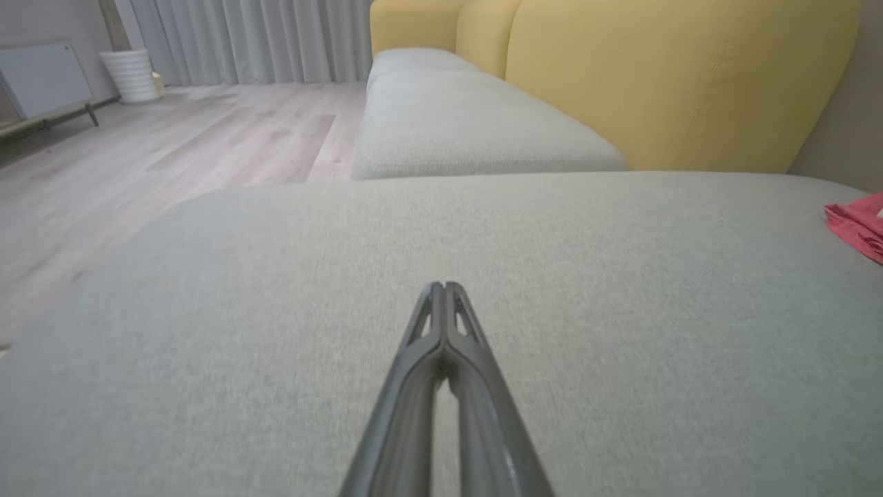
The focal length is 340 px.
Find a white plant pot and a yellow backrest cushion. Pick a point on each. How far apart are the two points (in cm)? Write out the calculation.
White plant pot: at (127, 64), depth ≈ 236.8 cm
Yellow backrest cushion: at (697, 78), depth ≈ 56.8 cm
Difference across the image ≈ 301.7 cm
Depth difference = 236.8 - 56.8 = 180.0 cm
Distance = sqrt(difference across the image^2 + depth difference^2) = sqrt(301.7^2 + 180.0^2) = 351.3 cm
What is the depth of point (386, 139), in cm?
67.6
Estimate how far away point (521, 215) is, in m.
0.352
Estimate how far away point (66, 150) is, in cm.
164.4
